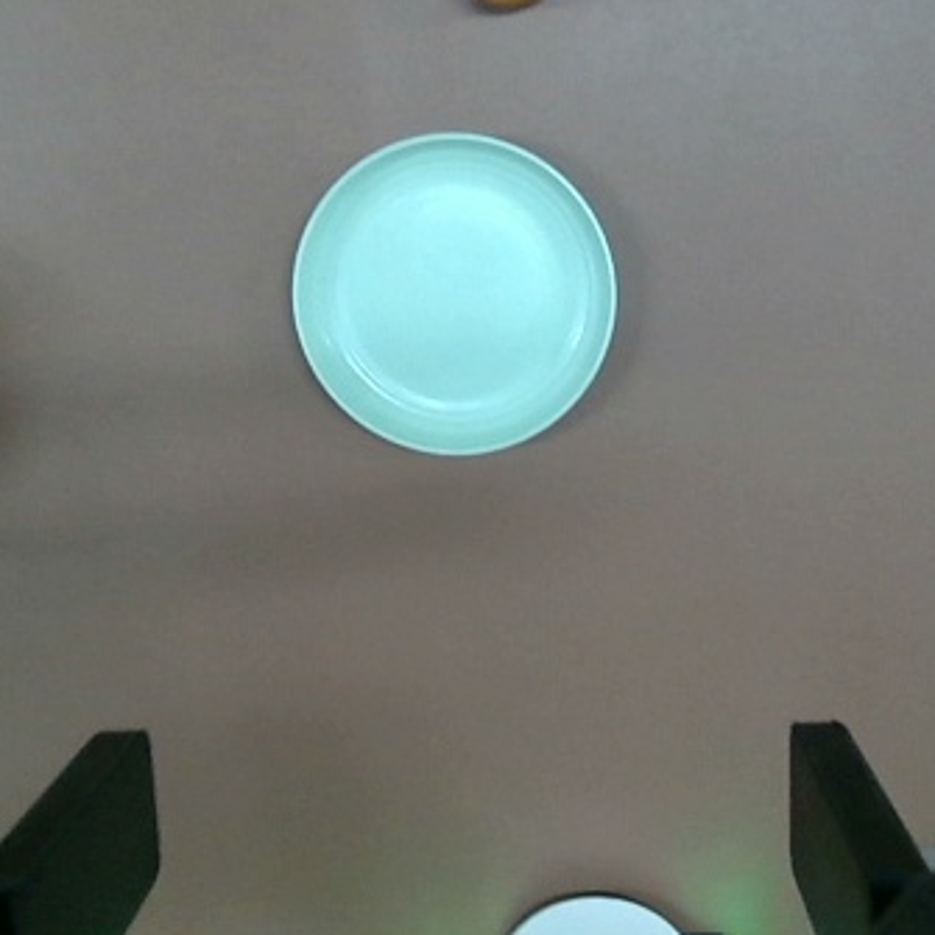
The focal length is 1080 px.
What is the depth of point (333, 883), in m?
0.758
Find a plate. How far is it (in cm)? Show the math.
Pixel: (456, 294)
Edges: (294, 294), (615, 294)
Size in the image = 615 - 294 = 321 px
Real size ≈ 19.6 cm
Depth = focal length · real size / size in the image = 1080 · 19.6 / 321 = 65.9 cm
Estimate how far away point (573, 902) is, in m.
0.745
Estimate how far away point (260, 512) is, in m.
0.709
